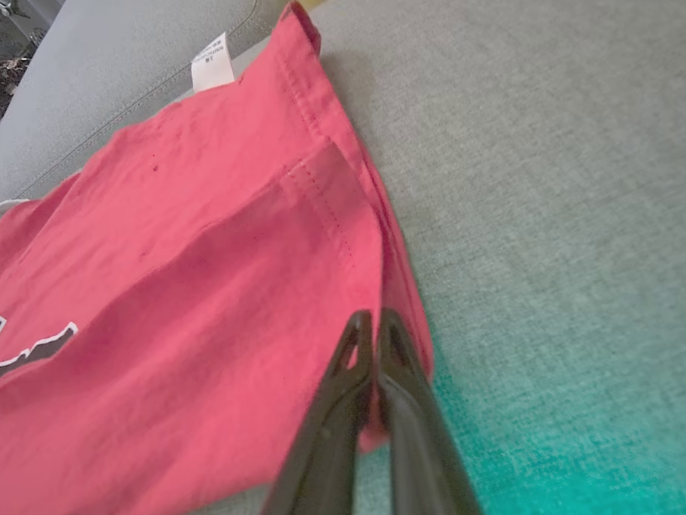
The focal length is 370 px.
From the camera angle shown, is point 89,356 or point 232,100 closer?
point 89,356

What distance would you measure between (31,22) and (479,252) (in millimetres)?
3533

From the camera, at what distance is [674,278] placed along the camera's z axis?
8.7 cm

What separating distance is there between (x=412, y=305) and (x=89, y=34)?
706 mm

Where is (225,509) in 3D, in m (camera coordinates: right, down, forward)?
(-0.034, 0.073, 0.103)

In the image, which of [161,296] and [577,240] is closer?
[577,240]

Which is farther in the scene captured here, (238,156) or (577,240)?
(238,156)

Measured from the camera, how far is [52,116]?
51.0cm

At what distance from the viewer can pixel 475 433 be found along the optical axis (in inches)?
3.48

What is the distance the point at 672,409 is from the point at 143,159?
0.840ft

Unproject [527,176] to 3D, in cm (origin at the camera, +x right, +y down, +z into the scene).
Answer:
(6.0, -2.6, 11.8)

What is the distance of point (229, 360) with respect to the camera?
0.386ft

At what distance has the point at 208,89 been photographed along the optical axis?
0.23 metres

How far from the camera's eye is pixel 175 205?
0.18m

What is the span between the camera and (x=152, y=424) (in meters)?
0.12

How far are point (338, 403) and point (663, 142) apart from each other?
120 mm

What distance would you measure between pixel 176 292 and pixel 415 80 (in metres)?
0.13

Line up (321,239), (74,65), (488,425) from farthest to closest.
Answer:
(74,65) > (321,239) > (488,425)

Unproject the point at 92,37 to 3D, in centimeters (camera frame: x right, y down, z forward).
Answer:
(-36.0, -31.6, 57.3)

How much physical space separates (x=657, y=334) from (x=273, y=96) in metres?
0.16

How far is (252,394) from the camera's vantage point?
109 mm

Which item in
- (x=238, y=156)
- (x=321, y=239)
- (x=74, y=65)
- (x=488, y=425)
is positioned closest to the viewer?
(x=488, y=425)

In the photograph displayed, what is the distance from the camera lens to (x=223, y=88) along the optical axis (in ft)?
0.69
